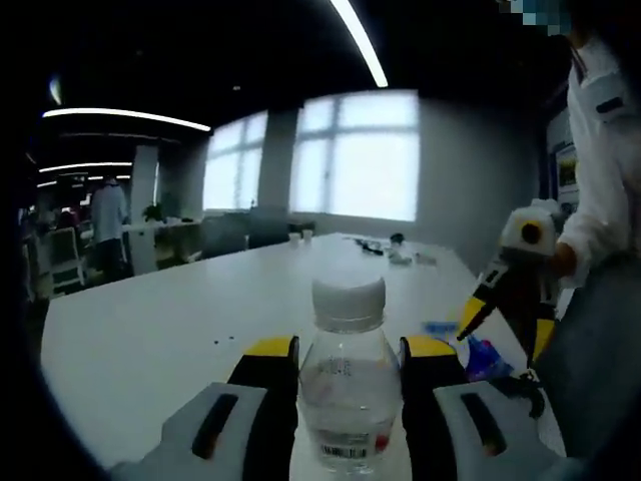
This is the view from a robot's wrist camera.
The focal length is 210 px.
What distance separates the blue scrap at (481,353) from the camera? -> 0.9 feet.
How far off is the point at (280,184) from whoever took this picture? -> 9.9 feet.
In this picture, how far from the camera is the point at (222,312)? -> 1.4 feet.
From the camera's viewpoint, is the point at (446,117) closer in than the point at (281,130)? True or false? -> True.
Would you say the point at (338,142) or the point at (315,403) is farther from the camera? -> The point at (338,142).
How far into the scene is the point at (519,230), counting from the camera? -> 0.6 feet.
